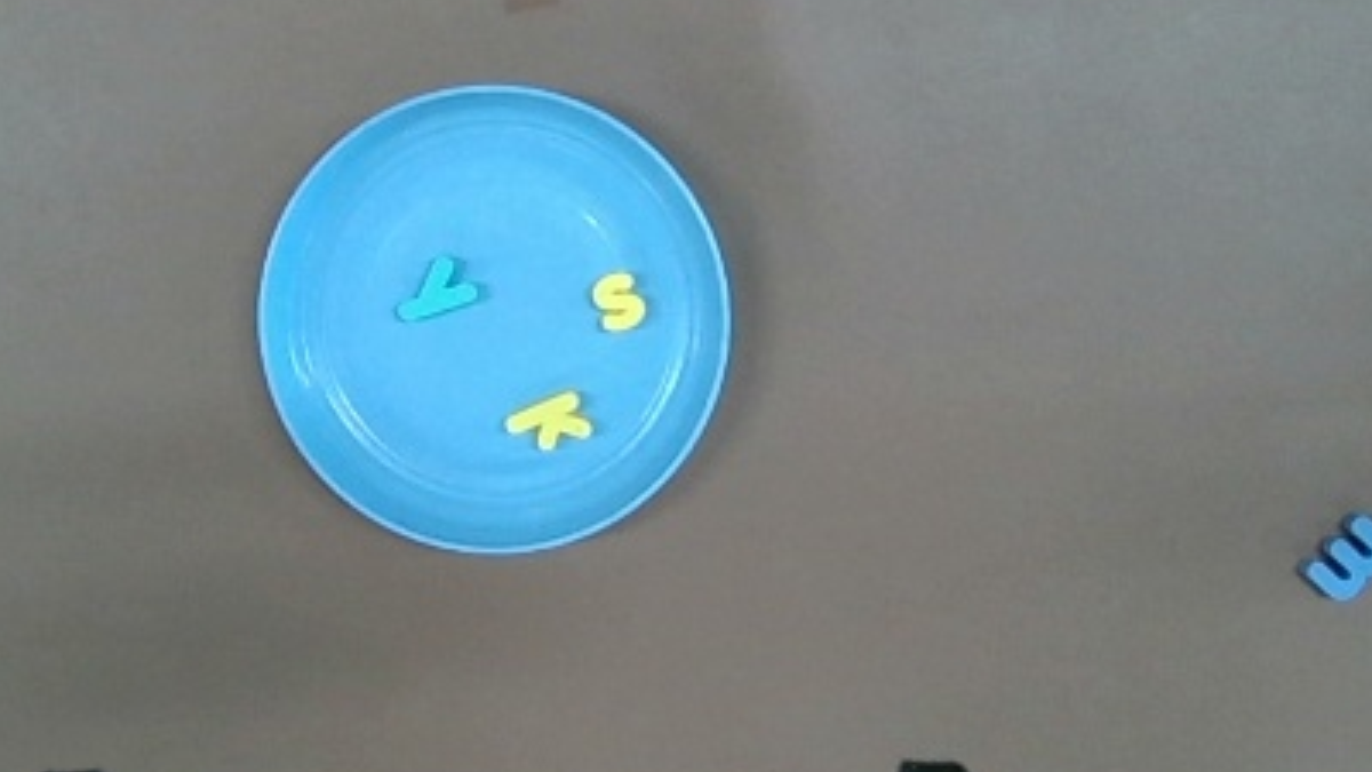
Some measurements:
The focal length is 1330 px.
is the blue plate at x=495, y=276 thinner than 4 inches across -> No.
